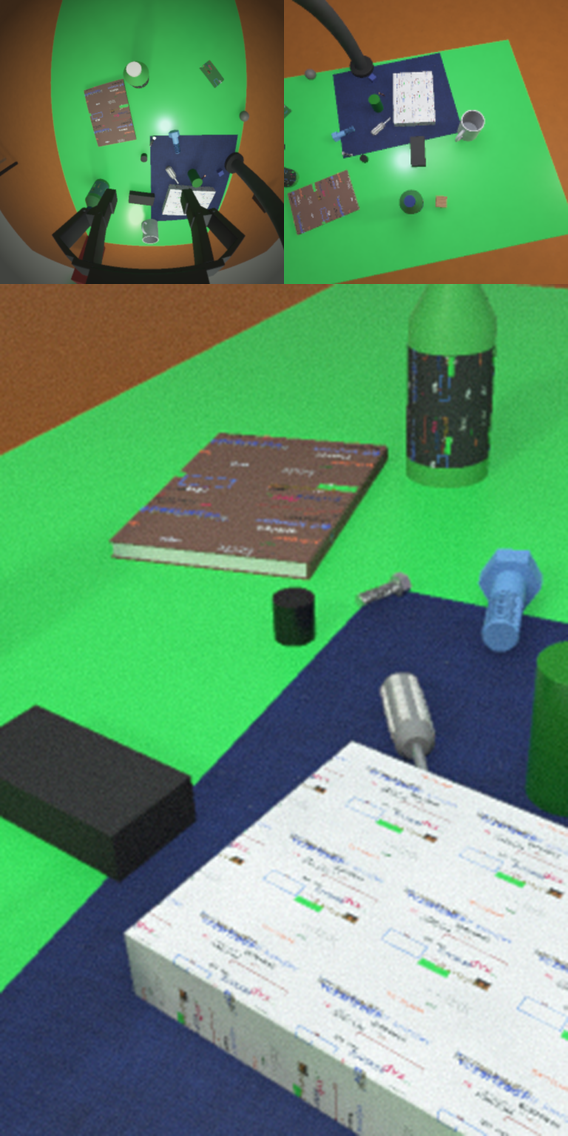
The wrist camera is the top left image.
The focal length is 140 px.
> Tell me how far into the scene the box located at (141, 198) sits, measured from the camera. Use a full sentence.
The z-distance from the camera to the box located at (141, 198) is 50.0 cm.
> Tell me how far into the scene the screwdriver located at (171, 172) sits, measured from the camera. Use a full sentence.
The z-distance from the camera to the screwdriver located at (171, 172) is 46.6 cm.
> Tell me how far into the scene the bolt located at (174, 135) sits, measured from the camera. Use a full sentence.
The z-distance from the camera to the bolt located at (174, 135) is 41.1 cm.
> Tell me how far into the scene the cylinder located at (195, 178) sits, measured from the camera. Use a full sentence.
The z-distance from the camera to the cylinder located at (195, 178) is 42.0 cm.
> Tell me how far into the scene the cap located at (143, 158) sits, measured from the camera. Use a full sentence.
The z-distance from the camera to the cap located at (143, 158) is 44.7 cm.
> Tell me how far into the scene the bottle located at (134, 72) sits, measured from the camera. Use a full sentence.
The z-distance from the camera to the bottle located at (134, 72) is 24.4 cm.
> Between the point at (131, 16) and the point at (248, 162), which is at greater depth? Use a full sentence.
Seen from the camera, of the point at (131, 16) and the point at (248, 162) the further one is the point at (248, 162).
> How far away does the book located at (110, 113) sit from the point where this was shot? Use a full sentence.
By my estimate, the book located at (110, 113) is 42.0 cm from the camera.
